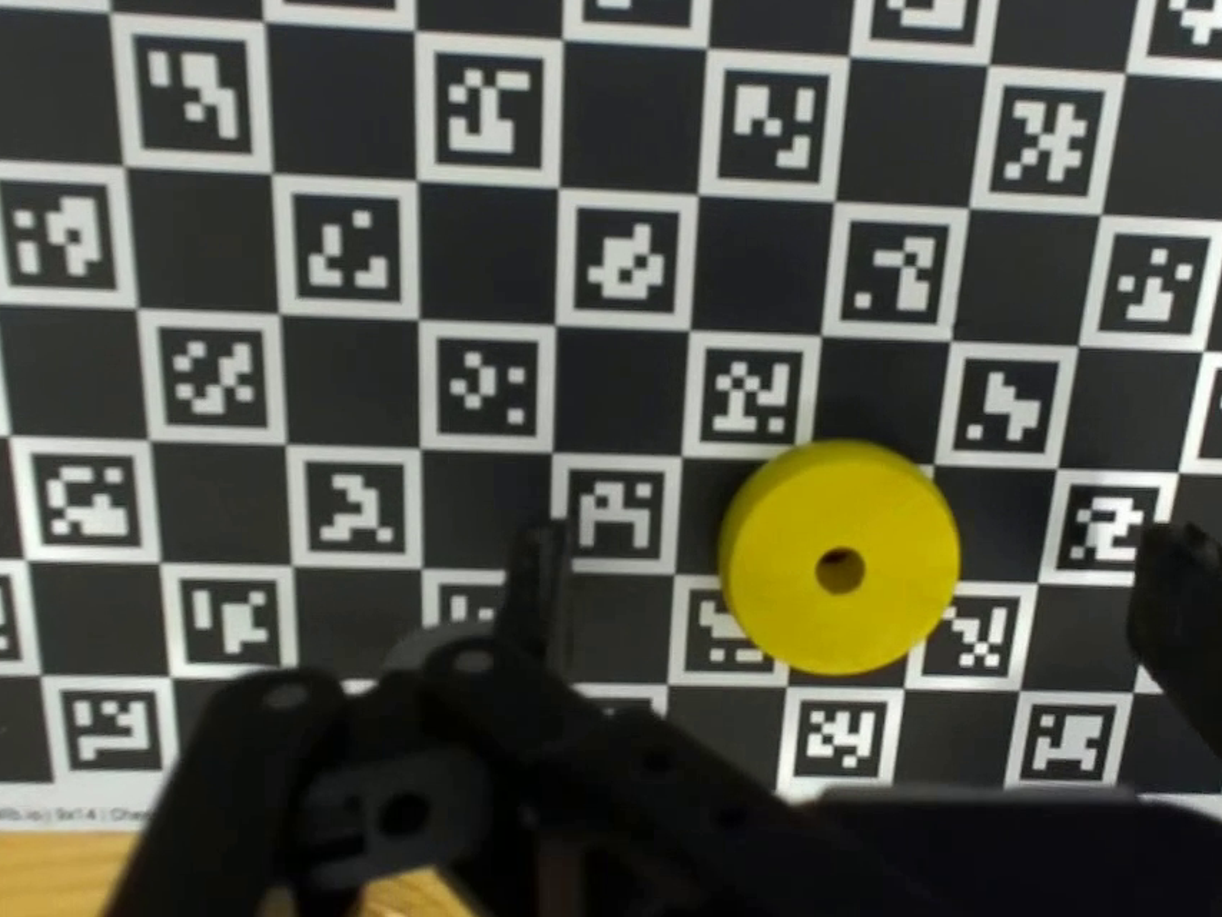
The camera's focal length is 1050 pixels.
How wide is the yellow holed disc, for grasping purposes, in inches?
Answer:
1.4
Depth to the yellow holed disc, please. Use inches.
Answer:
6.2
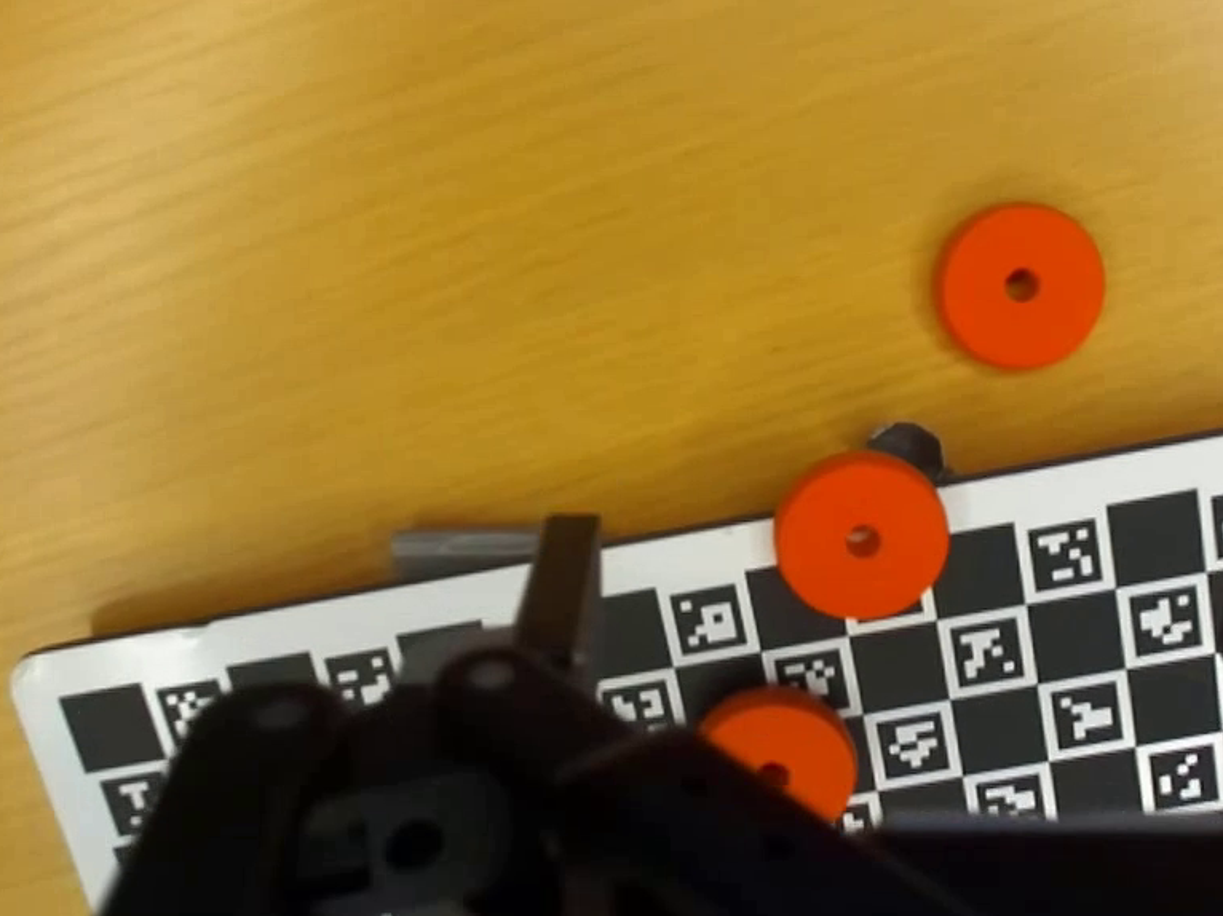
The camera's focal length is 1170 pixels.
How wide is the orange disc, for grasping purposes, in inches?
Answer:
1.5
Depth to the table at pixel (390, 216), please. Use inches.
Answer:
10.6
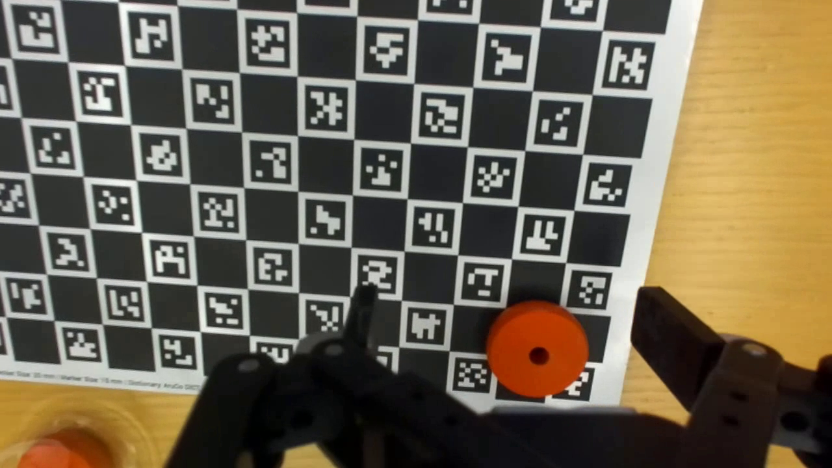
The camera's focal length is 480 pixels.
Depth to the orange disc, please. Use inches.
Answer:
6.8
